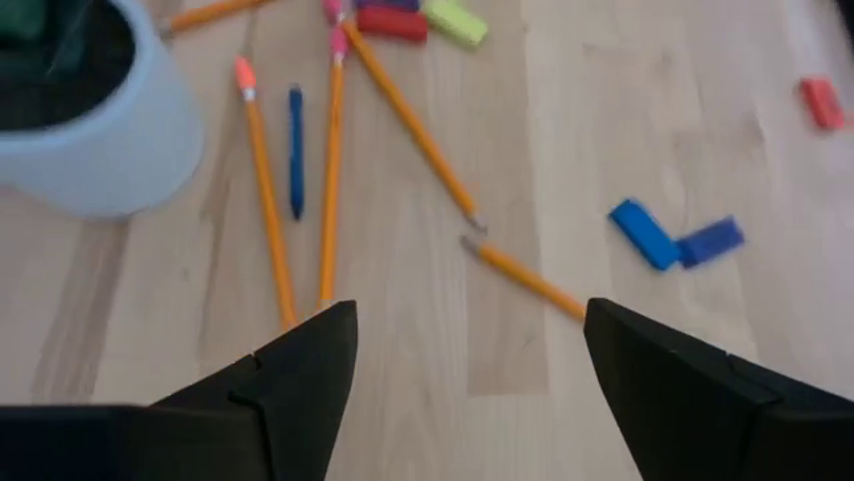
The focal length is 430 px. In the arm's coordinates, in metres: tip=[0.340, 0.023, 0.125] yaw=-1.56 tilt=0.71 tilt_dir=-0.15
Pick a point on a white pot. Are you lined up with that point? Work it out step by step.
White pot: at (80, 122)
Spot straight below the gripper: (415, 358)
Offset right in the picture ~ -0.150 m
Offset up in the picture ~ 0.088 m
Picture right, in the arm's axes = (cos(yaw), sin(yaw)) = (cos(-1.56), sin(-1.56)) = (0.011, -1.000)
Picture up, in the arm's axes = (-sin(yaw), cos(yaw)) = (1.000, 0.011)
Move = offset right * picture right + offset up * picture up = -0.150 * (0.011, -1.000) + 0.088 * (1.000, 0.011) = (0.086, 0.151) m
Goal = tip + move = (0.340, 0.023) + (0.086, 0.151) = (0.426, 0.174) m
Length of the move = sqrt(0.086**2 + 0.151**2) = 0.174 m
Lined up (within 0.02 m)? 0.174 >= 0.02, so no
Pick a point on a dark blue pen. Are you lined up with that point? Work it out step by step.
Dark blue pen: at (295, 148)
Spot straight below the gripper: (415, 358)
Offset right in the picture ~ -0.075 m
Offset up in the picture ~ 0.119 m
Picture right, in the arm's axes = (cos(yaw), sin(yaw)) = (cos(-1.56), sin(-1.56)) = (0.011, -1.000)
Picture up, in the arm's axes = (-sin(yaw), cos(yaw)) = (1.000, 0.011)
Move = offset right * picture right + offset up * picture up = -0.075 * (0.011, -1.000) + 0.119 * (1.000, 0.011) = (0.118, 0.076) m
Goal = tip + move = (0.340, 0.023) + (0.118, 0.076) = (0.458, 0.099) m
Length of the move = sqrt(0.118**2 + 0.076**2) = 0.140 m
Lined up (within 0.02 m)? 0.140 >= 0.02, so no
